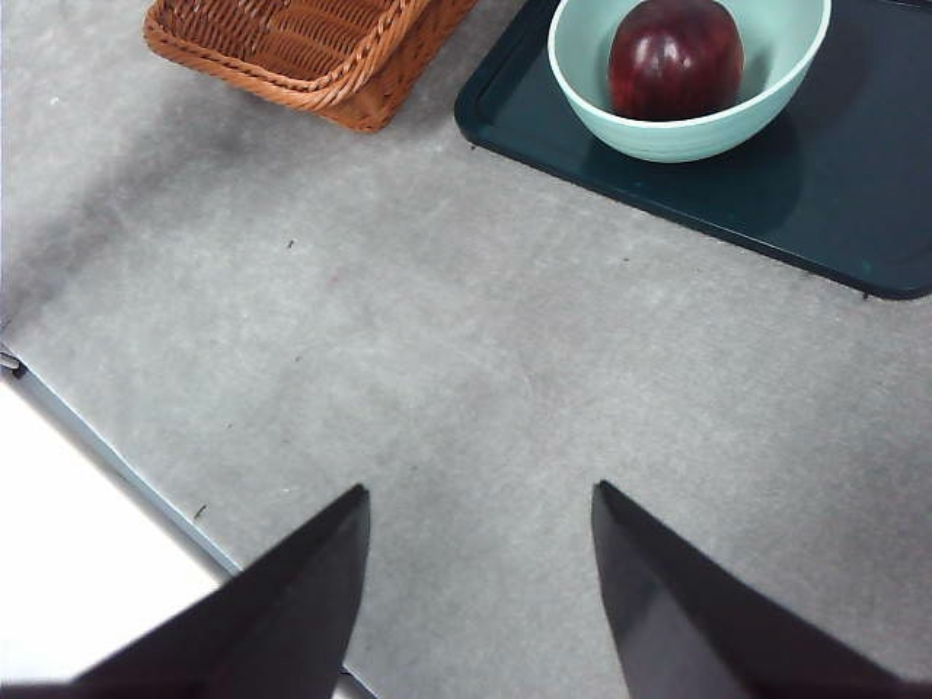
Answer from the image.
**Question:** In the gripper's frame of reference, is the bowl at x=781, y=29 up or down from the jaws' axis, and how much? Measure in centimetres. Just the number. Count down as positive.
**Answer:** -9.9

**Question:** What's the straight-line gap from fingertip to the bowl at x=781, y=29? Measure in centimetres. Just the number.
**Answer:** 29.1

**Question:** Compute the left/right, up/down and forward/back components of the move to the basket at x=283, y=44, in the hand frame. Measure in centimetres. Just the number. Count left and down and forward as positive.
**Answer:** [+13.3, -10.2, +39.1]

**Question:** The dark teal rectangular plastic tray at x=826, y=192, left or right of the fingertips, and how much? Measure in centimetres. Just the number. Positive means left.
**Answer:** -15.8

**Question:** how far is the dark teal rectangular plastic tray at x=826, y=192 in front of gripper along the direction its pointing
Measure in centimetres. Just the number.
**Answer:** 20.2

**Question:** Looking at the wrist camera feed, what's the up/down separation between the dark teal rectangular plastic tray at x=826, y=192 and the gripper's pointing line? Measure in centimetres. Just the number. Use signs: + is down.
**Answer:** -2.9

